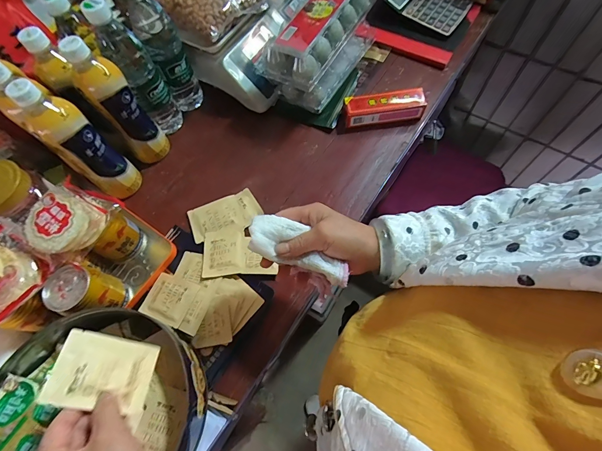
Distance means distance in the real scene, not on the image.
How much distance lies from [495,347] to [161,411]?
0.364 meters

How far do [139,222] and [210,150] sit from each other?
16.9 cm

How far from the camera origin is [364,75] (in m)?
0.554

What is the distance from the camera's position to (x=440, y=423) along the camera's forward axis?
0.575 ft

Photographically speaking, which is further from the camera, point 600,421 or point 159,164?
point 159,164

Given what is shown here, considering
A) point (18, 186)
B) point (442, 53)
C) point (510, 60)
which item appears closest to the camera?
point (18, 186)

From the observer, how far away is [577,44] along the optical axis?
0.612 m

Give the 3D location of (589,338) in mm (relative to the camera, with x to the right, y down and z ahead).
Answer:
(139, 55, 153)

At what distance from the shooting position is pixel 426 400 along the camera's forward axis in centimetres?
18.7

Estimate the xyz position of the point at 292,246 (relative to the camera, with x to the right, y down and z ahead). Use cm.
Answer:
(-0.9, 2.1, 32.2)

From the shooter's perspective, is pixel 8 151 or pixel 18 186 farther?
pixel 8 151

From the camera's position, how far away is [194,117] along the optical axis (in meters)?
0.578

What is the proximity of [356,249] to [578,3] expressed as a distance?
0.685 metres

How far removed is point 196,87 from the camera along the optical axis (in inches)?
22.98

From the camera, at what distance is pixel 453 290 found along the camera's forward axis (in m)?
0.219

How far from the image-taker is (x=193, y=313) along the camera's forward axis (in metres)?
0.418

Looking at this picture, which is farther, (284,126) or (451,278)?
(284,126)

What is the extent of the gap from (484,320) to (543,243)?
0.060m

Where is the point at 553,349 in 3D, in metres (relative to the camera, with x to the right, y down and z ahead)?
(0.129, 0.063, 0.162)

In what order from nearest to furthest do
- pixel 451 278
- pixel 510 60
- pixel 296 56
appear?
1. pixel 451 278
2. pixel 296 56
3. pixel 510 60

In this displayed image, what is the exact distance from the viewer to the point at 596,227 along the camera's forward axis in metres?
0.175

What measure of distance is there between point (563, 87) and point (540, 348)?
761 millimetres

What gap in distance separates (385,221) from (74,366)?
31.9cm
